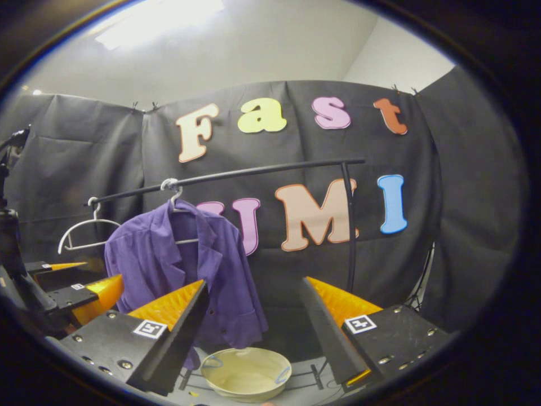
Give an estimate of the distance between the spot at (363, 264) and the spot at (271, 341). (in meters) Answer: 0.711 meters
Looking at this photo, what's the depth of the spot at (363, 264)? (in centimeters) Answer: 74.5 centimeters
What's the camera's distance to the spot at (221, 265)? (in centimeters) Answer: 47.9 centimeters
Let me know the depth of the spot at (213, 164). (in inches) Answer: 32.1 inches
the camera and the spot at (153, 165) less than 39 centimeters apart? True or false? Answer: False
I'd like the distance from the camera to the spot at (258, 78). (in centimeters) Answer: 99.3 centimeters
